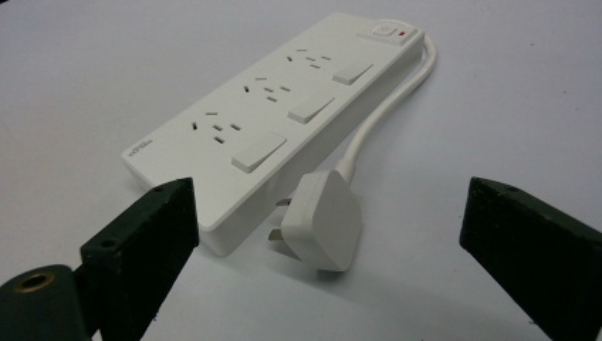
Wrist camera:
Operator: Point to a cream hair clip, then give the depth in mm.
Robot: can't see any cream hair clip
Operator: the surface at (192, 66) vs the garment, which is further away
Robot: not in the image
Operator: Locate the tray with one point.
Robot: not found
Operator: Work out which of the surface at (507, 93) and the surface at (210, 198) is closer to the camera.
Robot: the surface at (210, 198)
Operator: For my depth test, please say which of the surface at (68, 205) and the surface at (540, 318) is the farther object.
Robot: the surface at (68, 205)
